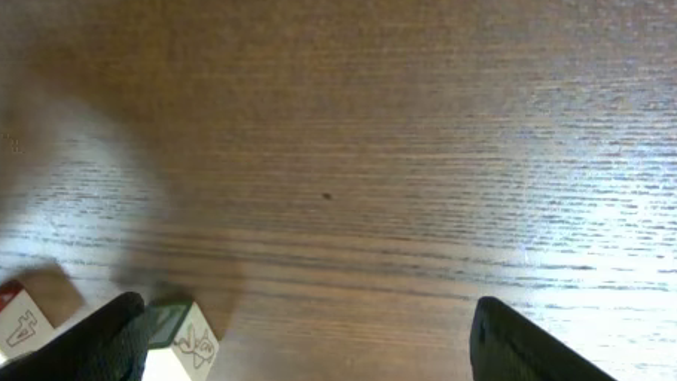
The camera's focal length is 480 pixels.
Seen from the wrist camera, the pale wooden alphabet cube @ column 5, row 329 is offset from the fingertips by 0.146 m left.
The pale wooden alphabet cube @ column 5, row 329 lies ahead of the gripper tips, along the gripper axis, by 0.100 m.
